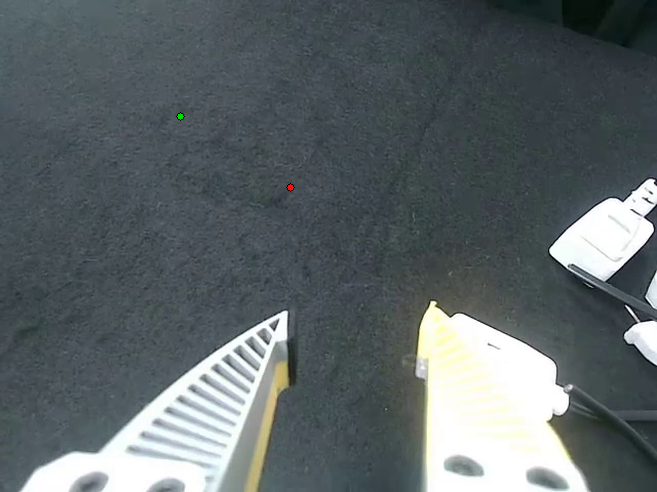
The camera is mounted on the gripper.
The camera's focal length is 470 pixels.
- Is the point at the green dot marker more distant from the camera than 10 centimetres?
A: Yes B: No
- A
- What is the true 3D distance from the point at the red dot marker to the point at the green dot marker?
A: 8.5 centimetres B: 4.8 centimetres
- A
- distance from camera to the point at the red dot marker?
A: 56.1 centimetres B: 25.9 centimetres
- B
